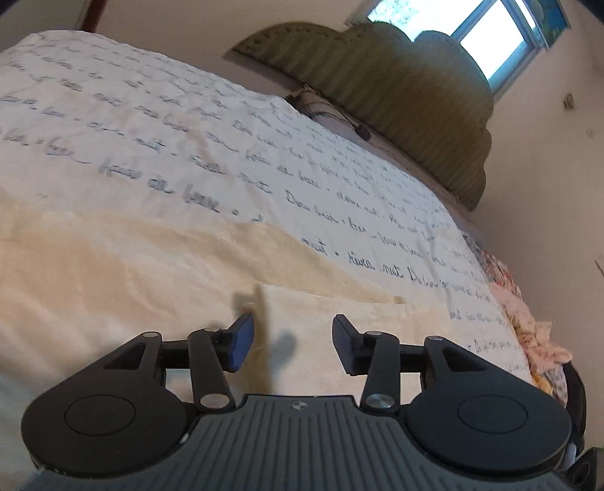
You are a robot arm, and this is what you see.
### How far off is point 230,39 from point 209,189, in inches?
Just about 45.8 in.

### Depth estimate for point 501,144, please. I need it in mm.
Roughly 1564 mm from the viewpoint.

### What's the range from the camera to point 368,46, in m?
1.034 m, roughly.

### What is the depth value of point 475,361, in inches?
I'd say 2.8 in.

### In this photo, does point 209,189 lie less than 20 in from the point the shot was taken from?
yes

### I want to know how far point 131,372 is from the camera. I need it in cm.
Approximately 6.5 cm.

